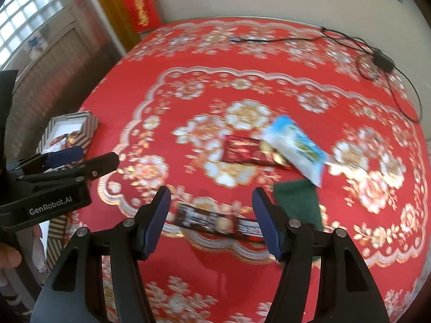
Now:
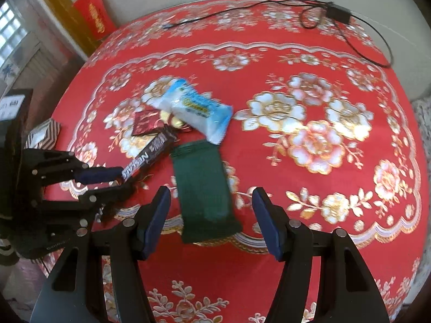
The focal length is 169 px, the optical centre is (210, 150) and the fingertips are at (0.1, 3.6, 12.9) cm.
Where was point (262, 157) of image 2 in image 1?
[342, 198]
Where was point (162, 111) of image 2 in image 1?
[264, 144]
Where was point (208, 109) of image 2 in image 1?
[318, 156]
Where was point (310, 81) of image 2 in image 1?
[370, 135]
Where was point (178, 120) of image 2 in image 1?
[281, 157]
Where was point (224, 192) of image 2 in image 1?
[318, 225]
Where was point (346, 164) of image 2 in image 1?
[387, 206]
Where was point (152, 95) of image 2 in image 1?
[239, 119]
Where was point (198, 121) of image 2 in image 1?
[304, 163]
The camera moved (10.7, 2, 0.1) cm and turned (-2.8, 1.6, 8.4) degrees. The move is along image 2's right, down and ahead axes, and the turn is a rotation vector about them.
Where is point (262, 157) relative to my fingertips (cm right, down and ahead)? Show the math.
Match in image 1: (342, 198)
Lens distortion: too large to triangulate
Depth ≈ 15.0 cm
Right of the camera ≈ 4.8 cm
Down from the camera ≈ 0.6 cm
Offset = (right, down, depth) − fingertips = (4.8, 0.6, 15.0) − (0.1, 3.6, 12.9) = (4.7, -3.0, 2.1) cm
Would closing now pinch that exact spot? no
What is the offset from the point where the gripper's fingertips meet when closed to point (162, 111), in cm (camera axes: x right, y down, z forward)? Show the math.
Match in image 1: (264, 144)
Lens distortion: small
With the camera's turn undone = (264, 144) rotated by (2.8, -1.6, -8.4) degrees = (257, 128)
Parallax in x = 257 − 162 = 95 px
Pixels from centre = 257 − 210 = 47 px
Depth = (focal length × move right − pixels from centre × move ahead) / parallax = (169 × 10.7 − 47 × 0.1) / 95 = (1808.3 − 4.7) / 95 = 1803.6 / 95 = 19.0 cm
Right of the camera ≈ -5.7 cm
Down from the camera ≈ -4.6 cm
Offset = (right, down, depth) − fingertips = (-5.7, -4.6, 19.0) − (0.1, 3.6, 12.9) = (-5.8, -8.2, 6.1) cm
Would closing now pinch that exact spot? no
